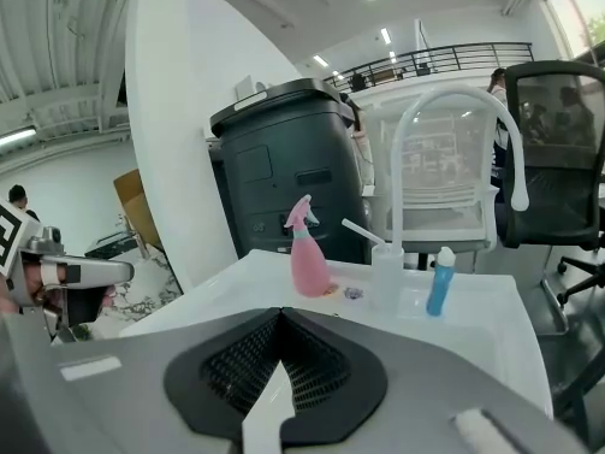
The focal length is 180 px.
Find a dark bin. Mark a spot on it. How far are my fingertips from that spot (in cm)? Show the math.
Where the fingertips would meet: at (273, 305), depth ≈ 10.7 cm
Dark bin: at (290, 177), depth ≈ 62.6 cm
Forward = object depth - fingertip depth = 62.6 - 10.7 = 51.9 cm
Right of the fingertips ≈ 2.9 cm
Down from the fingertips ≈ -20.3 cm
Distance = sqrt(forward^2 + right^2 + down^2) = sqrt(51.9^2 + 2.9^2 + (-20.3)^2) = 55.8 cm
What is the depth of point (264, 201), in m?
0.695
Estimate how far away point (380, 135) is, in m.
0.528
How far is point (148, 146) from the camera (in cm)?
50.4
